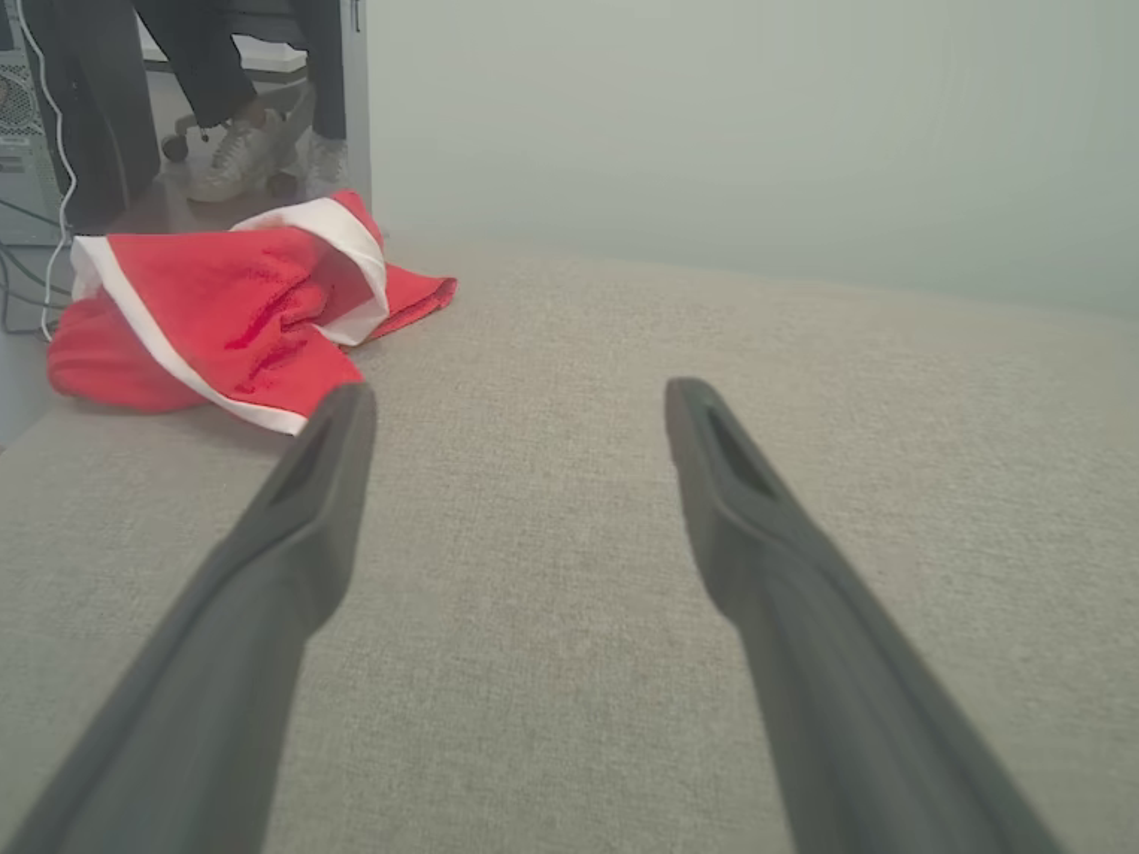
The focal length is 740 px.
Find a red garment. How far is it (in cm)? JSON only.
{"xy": [211, 318], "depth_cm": 35.1}
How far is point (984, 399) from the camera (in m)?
0.398
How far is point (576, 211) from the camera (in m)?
0.894
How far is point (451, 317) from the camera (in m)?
0.456
